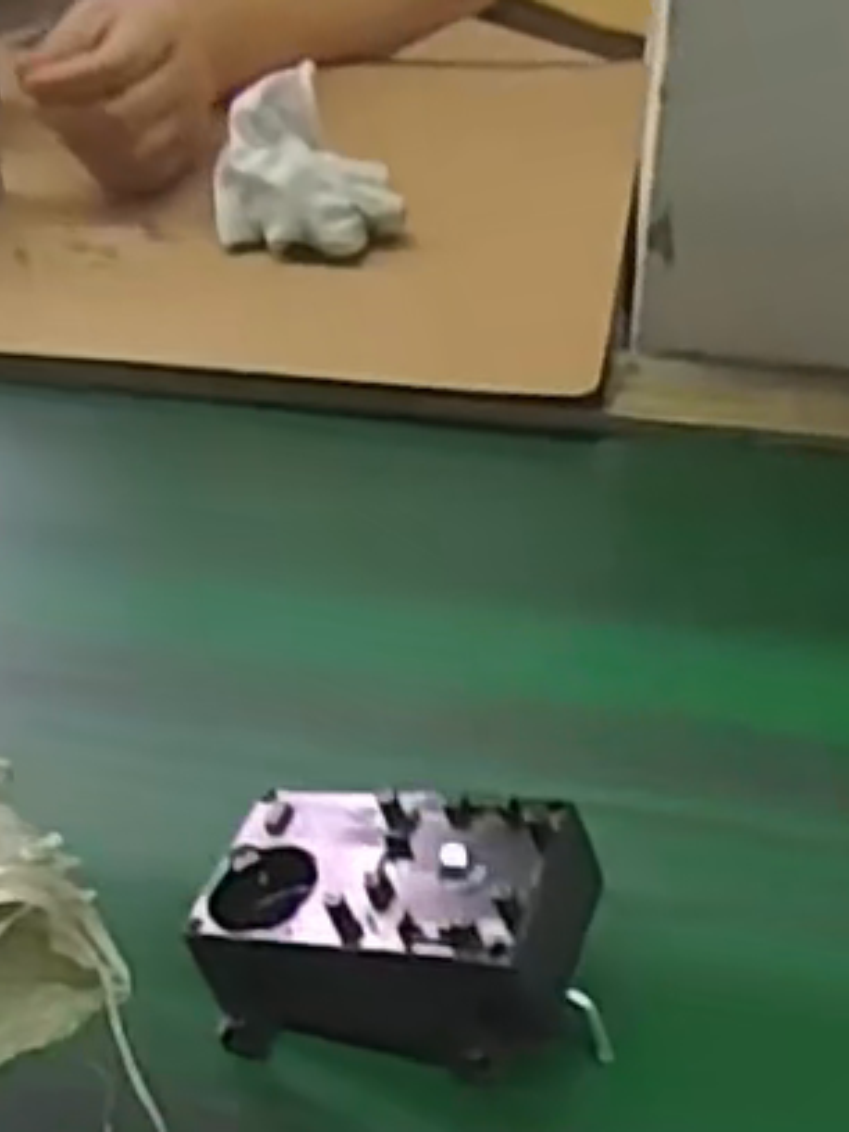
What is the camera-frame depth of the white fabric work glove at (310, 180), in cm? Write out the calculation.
Opposite edges: (311, 62), (311, 251)
Actual size parallel to the image plane ≈ 9.5 cm
Apparent size = 251 - 62 = 189 px
Focal length ≈ 1620 px
Depth = focal length * actual size / apparent size = 1620 * 9.5 / 189 = 81.4 cm
